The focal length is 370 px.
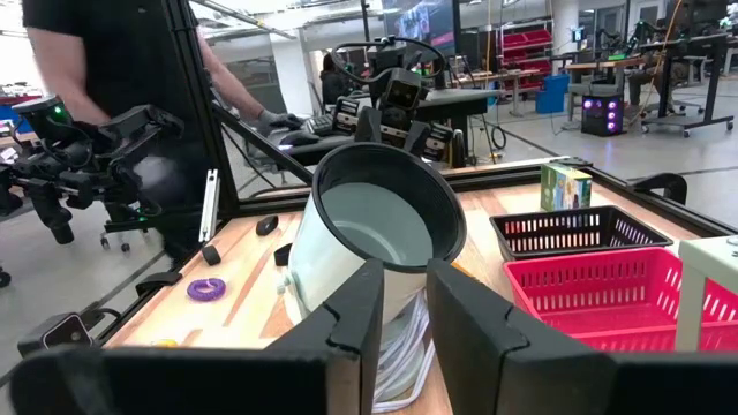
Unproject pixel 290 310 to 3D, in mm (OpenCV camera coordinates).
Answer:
(-61, 77, 287)

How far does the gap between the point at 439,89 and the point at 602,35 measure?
4463 mm

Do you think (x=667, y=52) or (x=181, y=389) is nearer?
(x=181, y=389)

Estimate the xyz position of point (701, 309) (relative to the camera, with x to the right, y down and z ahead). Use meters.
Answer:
(0.183, 0.055, 0.204)

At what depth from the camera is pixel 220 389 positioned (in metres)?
0.035

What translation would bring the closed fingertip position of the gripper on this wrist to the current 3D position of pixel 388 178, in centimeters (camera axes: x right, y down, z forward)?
(0.4, -4.4, 19.0)

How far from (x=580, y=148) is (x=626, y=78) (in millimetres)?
1453

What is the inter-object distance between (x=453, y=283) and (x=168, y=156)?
83.3 centimetres

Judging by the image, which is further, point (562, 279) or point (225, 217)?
point (225, 217)

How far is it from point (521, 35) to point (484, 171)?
4.827 metres

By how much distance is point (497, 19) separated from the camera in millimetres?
4704

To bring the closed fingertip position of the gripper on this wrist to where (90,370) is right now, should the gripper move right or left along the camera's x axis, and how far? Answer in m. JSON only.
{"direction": "left", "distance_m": 0.037}

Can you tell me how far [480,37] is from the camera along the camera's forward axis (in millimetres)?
4827

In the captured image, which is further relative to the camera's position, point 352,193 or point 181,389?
point 352,193

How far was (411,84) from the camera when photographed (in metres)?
0.550

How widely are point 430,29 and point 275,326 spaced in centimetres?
96.7

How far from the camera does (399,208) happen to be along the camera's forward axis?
0.313 metres

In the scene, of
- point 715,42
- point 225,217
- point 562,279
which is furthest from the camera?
point 715,42

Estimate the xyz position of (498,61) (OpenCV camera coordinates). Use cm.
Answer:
(169.5, -194.2, 488.4)

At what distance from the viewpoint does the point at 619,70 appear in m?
4.584

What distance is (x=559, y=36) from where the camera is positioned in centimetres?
476.2

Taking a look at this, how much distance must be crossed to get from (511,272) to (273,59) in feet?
15.522

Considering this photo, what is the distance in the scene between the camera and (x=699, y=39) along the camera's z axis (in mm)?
4008

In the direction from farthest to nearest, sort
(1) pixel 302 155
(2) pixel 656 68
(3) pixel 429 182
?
(2) pixel 656 68
(1) pixel 302 155
(3) pixel 429 182

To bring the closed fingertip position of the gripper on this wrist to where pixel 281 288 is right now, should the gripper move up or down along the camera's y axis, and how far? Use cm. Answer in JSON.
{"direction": "down", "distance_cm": 3.9}

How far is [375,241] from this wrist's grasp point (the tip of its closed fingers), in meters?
0.231

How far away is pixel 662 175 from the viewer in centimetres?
58.1
